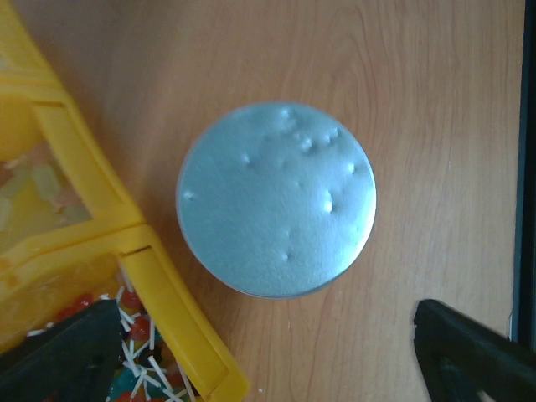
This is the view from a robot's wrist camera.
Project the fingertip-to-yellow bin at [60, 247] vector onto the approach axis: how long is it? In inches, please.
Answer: 2.8 in
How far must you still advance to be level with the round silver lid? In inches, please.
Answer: 2.2 in
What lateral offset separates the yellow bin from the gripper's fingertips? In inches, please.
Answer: left by 4.2 in
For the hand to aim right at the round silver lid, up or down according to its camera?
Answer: up
